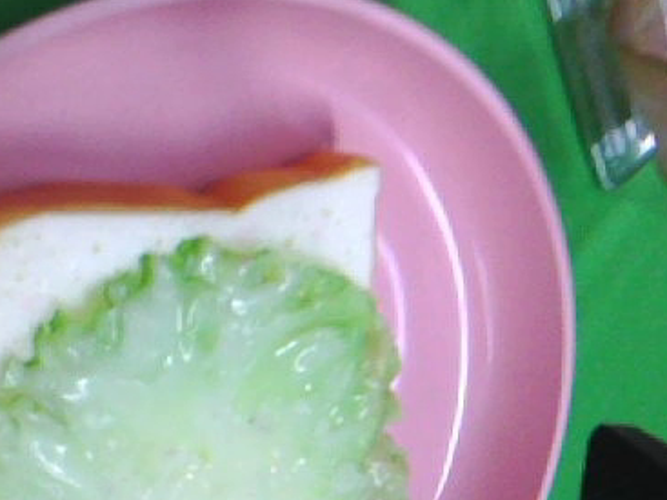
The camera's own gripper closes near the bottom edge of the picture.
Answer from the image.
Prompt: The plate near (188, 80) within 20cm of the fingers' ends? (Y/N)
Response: Y

